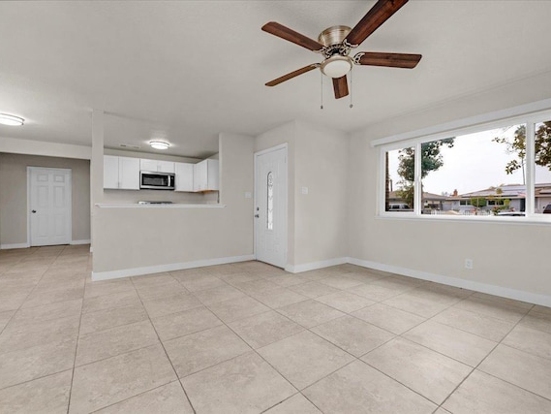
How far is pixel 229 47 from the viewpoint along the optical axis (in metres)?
2.28

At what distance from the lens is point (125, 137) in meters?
5.23

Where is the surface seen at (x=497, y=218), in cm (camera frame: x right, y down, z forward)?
(262, 14, 300)

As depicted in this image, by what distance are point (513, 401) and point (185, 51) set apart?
132 inches

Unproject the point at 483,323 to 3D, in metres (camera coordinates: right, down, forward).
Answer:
(1.87, 1.04, 2.28)

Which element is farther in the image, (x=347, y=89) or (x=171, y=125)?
(x=171, y=125)

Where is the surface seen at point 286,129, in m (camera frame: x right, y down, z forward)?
(0.18, -1.27, 4.26)

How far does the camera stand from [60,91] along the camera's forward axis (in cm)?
320

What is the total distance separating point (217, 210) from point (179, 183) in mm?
2522

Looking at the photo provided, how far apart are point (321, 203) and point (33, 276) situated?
4.56m

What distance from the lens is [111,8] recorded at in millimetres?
1840

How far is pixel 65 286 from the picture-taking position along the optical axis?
347 centimetres

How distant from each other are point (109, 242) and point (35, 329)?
65.4 inches

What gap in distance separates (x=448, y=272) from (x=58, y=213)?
28.5ft

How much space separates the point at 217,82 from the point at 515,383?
11.5ft

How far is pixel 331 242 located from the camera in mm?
4553

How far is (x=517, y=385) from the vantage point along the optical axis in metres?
1.50

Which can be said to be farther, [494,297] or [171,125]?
[171,125]

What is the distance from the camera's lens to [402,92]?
10.1 feet

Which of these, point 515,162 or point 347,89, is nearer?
point 347,89

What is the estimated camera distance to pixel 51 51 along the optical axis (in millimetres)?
2369

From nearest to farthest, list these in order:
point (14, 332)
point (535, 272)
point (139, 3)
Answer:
point (139, 3)
point (14, 332)
point (535, 272)

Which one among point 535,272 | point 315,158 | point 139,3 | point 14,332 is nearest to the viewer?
point 139,3
